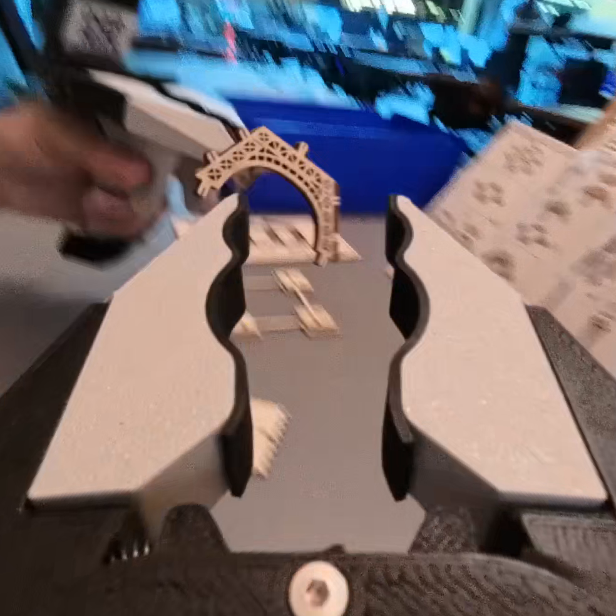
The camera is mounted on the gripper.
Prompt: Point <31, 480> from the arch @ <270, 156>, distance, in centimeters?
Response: approx. 11.7 cm

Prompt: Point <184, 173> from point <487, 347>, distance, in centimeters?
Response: approx. 22.0 cm

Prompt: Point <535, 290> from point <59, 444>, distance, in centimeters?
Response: approx. 41.9 cm

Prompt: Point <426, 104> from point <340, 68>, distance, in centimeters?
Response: approx. 90.7 cm

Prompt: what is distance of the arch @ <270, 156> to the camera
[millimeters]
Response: approx. 158 mm

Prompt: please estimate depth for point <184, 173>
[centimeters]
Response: approx. 26.5 cm

